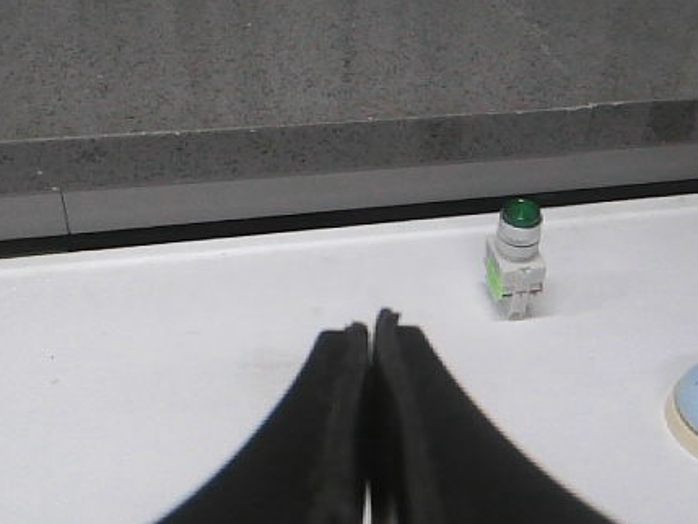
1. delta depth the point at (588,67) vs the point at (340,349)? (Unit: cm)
49.0
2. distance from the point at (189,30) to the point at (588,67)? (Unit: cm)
31.6
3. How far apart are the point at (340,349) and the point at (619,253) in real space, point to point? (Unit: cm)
51.6
